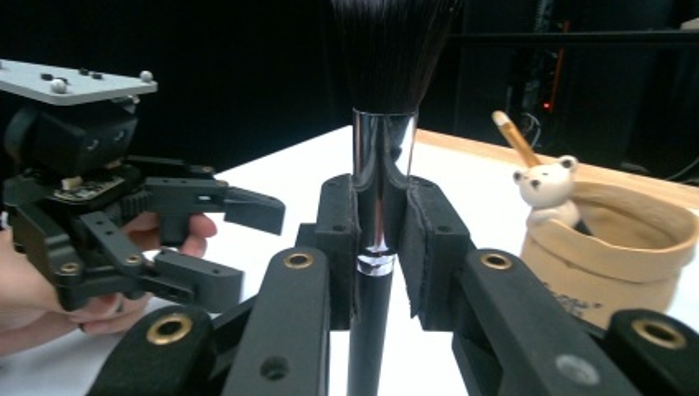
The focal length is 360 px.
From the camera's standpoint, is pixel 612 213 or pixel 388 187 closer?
pixel 388 187

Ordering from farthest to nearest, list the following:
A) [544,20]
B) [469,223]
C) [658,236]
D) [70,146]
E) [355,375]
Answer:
[544,20] → [469,223] → [658,236] → [70,146] → [355,375]

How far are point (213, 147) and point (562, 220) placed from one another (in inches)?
42.86

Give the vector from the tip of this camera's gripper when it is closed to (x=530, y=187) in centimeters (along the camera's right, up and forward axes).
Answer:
(9.0, 1.2, 8.3)

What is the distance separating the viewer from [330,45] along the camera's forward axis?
1366 mm

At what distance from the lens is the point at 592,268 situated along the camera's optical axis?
180 millimetres

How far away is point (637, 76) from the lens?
50.58 inches

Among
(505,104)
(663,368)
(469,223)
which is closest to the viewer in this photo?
(663,368)

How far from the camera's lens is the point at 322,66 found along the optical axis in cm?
136.9

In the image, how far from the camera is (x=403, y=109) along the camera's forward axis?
84mm

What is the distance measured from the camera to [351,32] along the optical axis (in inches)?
2.93

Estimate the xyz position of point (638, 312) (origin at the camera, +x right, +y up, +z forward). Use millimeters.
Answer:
(49, -20, 60)

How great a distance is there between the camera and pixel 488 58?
1392 mm

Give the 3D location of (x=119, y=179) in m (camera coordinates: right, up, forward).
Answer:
(-0.132, 0.011, 0.205)

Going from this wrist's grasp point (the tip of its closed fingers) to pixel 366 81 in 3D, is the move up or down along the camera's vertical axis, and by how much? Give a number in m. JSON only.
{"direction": "up", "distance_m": 0.032}

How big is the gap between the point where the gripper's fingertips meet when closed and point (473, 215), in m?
0.262

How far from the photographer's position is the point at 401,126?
0.282ft

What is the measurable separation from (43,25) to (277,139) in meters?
0.703

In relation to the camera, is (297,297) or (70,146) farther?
(70,146)

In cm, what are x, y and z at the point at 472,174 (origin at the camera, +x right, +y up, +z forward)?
(14.8, 2.8, 42.8)

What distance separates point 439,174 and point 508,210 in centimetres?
10.7

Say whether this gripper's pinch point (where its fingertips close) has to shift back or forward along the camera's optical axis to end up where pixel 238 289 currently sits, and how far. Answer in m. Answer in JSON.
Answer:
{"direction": "forward", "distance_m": 0.052}

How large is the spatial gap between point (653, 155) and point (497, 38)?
0.991 meters

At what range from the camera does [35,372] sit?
233 mm

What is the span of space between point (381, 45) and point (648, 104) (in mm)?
1898

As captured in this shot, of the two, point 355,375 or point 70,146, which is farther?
point 70,146

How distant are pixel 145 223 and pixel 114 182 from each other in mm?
43
